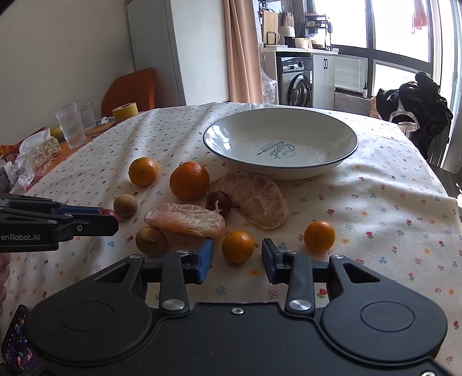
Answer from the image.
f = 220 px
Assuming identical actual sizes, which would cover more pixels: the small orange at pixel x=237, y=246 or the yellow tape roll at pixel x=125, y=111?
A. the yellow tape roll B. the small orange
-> B
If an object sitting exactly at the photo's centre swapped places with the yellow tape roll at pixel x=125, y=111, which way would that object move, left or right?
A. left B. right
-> A
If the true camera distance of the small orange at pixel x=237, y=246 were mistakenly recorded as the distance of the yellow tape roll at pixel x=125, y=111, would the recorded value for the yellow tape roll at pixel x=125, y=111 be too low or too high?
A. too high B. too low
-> B
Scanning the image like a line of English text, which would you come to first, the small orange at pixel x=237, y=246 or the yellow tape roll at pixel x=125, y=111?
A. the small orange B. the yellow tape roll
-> B
